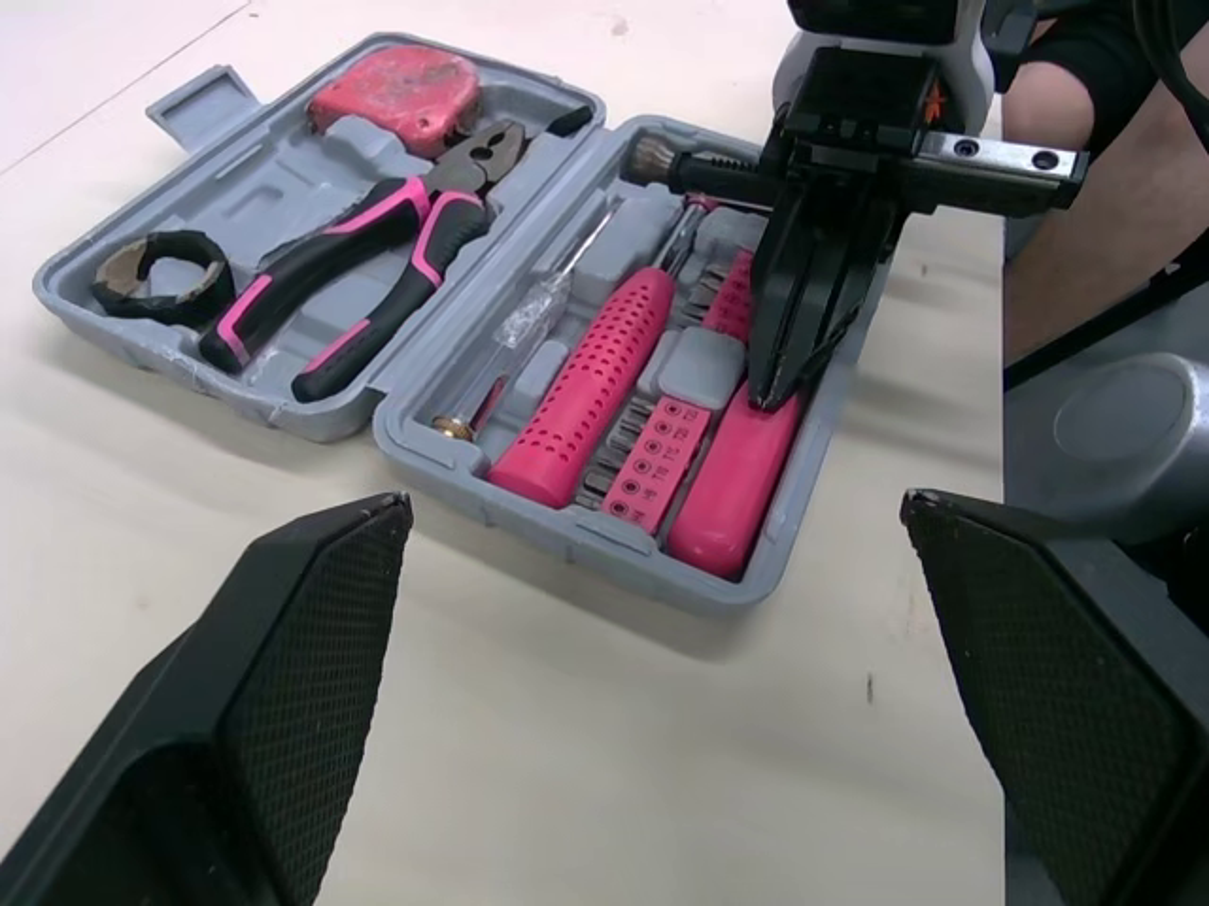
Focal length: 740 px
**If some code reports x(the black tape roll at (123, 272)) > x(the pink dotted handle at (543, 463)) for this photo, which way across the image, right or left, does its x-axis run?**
left

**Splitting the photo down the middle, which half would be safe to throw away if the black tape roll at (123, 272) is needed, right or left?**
right

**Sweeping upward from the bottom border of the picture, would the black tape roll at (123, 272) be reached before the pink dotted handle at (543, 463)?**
no

